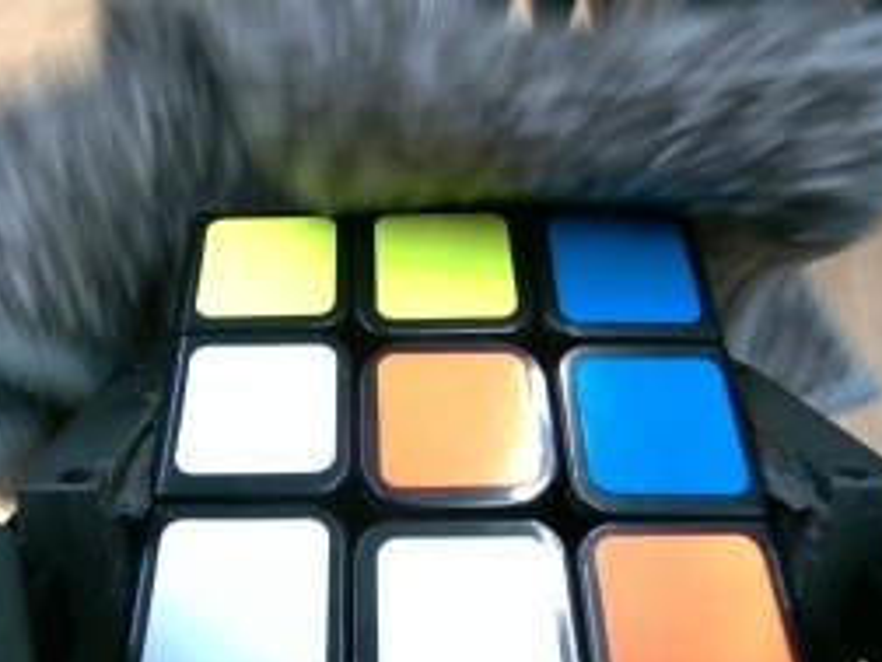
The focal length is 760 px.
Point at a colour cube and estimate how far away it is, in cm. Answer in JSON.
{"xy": [456, 604], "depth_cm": 7.2}
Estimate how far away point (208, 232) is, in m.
0.097
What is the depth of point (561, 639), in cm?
6.9
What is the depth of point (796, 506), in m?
0.076
